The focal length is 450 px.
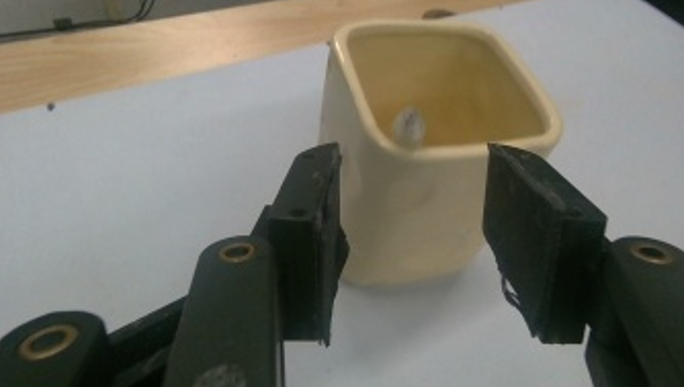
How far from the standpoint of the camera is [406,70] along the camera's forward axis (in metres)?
0.21

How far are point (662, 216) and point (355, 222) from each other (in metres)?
0.24

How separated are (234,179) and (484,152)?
0.16 m

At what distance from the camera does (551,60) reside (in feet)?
1.28

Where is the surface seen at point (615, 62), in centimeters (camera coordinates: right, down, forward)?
(26.1, -12.5, 40.3)

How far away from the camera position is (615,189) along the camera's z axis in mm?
303

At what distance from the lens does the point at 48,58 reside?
1.116ft

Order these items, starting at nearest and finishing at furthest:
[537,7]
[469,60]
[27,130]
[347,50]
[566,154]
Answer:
[347,50]
[469,60]
[27,130]
[566,154]
[537,7]

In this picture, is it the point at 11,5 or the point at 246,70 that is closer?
the point at 246,70

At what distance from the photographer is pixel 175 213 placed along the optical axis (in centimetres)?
25.0

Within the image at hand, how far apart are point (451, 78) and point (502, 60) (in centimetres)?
3.0

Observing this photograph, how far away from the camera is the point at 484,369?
0.22 m

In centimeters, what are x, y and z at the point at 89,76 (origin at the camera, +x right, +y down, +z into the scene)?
(-18.6, -8.6, 33.4)

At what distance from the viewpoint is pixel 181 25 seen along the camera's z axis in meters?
0.38

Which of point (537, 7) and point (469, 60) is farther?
point (537, 7)

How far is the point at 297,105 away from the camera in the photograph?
0.31m

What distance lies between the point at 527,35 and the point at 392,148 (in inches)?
13.27

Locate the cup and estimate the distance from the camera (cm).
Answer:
(426, 175), 15.5 cm
